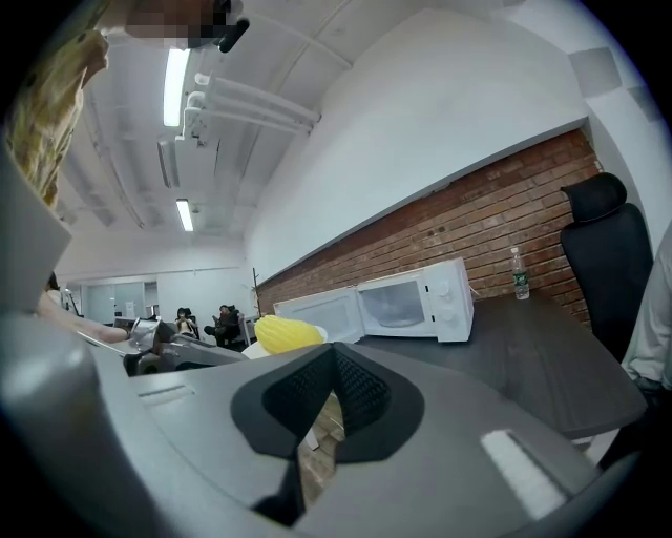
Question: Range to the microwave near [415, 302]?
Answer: The range from the camera to the microwave near [415, 302] is 77.7cm.

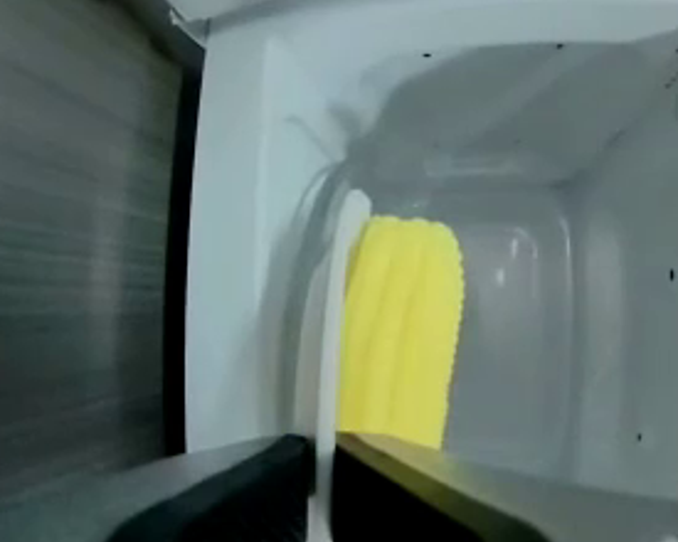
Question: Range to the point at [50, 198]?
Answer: The range from the camera to the point at [50, 198] is 8.5cm.

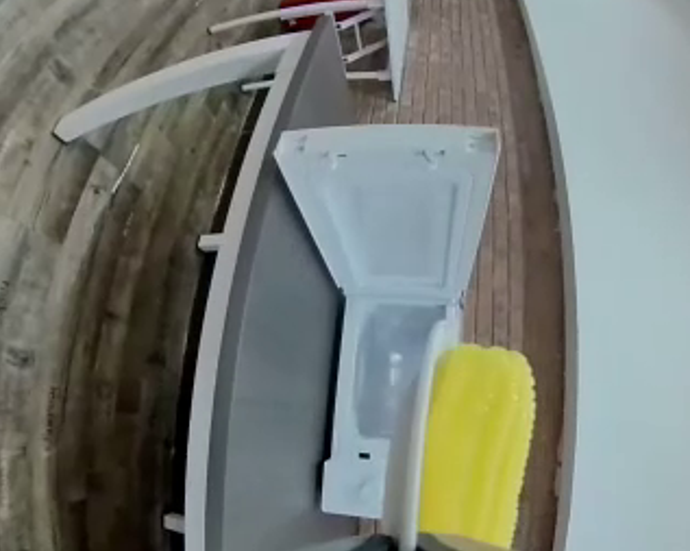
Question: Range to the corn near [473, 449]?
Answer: The range from the camera to the corn near [473, 449] is 11.1cm.

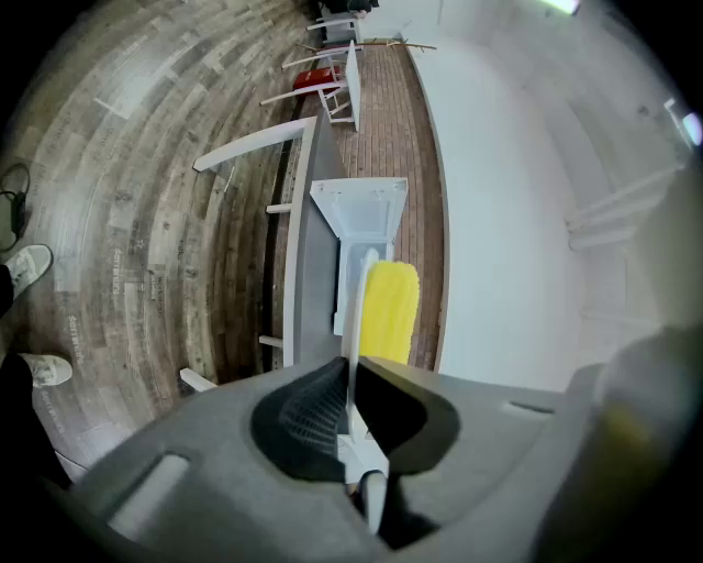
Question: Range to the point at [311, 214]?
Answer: The range from the camera to the point at [311, 214] is 43.7cm.

